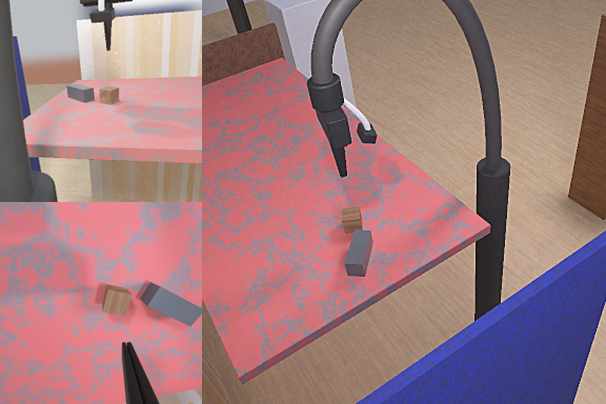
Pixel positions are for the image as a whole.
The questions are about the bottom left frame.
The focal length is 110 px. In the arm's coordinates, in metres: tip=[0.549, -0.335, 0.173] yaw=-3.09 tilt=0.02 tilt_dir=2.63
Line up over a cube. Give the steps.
Cube: at (116, 300)
Going straight down, the gripper lands at: (113, 301)
Offset right in the image ≈ 0.006 m
Offset up in the image ≈ 0.001 m
Image right, in the arm's axes = (cos(yaw), sin(yaw)) = (cos(-3.09), sin(-3.09)) = (-0.999, -0.052)
Image up, in the arm's axes = (-sin(yaw), cos(yaw)) = (0.052, -0.999)
Move = offset right × image right + offset up × image up = 0.006 × (-0.999, -0.052) + 0.001 × (0.052, -0.999) = (-0.006, -0.001) m
Goal = tip + move = (0.549, -0.335) + (-0.006, -0.001) = (0.543, -0.336) m
Length of the move = √((-0.006)² + (-0.001)²) = 0.006 m
Lined up already (within 0.02 m)? 0.006 < 0.02, so yes
